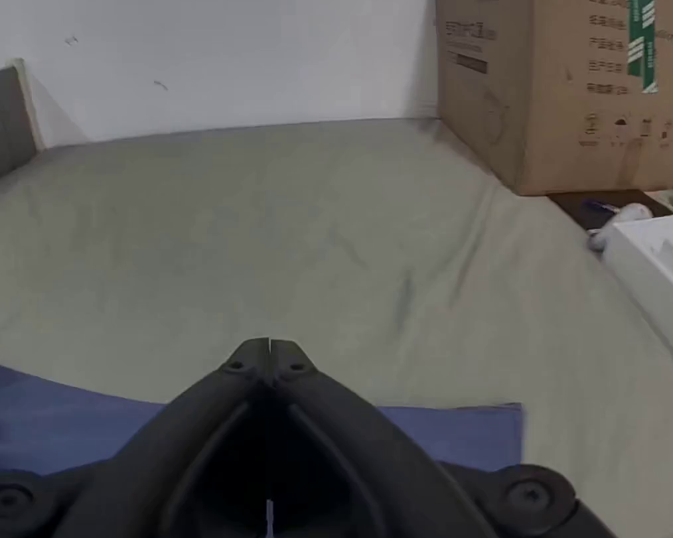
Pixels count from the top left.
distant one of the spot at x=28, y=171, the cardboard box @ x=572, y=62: The spot at x=28, y=171
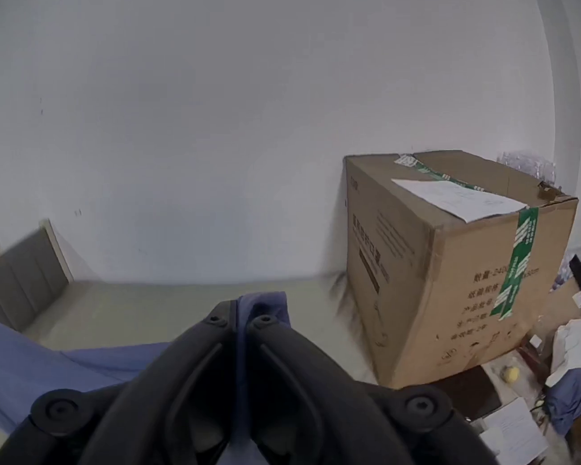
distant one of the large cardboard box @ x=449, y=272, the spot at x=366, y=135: The spot at x=366, y=135
